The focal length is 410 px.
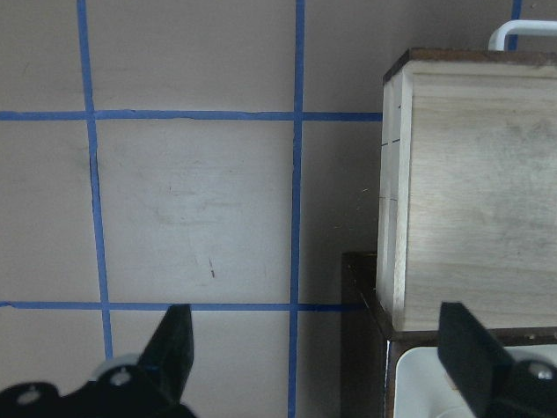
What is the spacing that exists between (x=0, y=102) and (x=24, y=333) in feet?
0.95

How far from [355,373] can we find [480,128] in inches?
10.58

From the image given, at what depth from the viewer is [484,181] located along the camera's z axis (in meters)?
0.37

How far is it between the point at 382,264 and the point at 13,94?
44.8 cm

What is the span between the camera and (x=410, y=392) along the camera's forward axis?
283 millimetres

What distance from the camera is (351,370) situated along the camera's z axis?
44.7cm

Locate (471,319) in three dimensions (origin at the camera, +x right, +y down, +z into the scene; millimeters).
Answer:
(59, 34, 126)

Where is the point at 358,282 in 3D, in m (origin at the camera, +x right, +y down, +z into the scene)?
(0.080, 0.073, 0.410)

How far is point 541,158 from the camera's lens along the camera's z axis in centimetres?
37.1

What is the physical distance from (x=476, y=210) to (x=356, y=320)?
0.15m

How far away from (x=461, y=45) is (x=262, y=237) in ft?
1.04

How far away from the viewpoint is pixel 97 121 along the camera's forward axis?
47.9 cm

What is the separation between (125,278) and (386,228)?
0.33 m

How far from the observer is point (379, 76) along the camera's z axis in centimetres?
46.5

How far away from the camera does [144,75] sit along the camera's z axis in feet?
1.54

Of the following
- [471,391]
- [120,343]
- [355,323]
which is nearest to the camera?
[471,391]

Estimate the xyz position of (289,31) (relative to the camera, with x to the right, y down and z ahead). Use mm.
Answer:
(13, -198, 457)

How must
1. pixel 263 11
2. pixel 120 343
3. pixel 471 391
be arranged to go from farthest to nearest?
pixel 120 343
pixel 263 11
pixel 471 391

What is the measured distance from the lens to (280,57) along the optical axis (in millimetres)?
462

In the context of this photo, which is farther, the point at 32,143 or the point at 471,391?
the point at 32,143

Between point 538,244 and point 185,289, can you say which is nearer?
point 538,244

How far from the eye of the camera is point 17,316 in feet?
1.74

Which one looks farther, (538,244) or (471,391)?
(538,244)
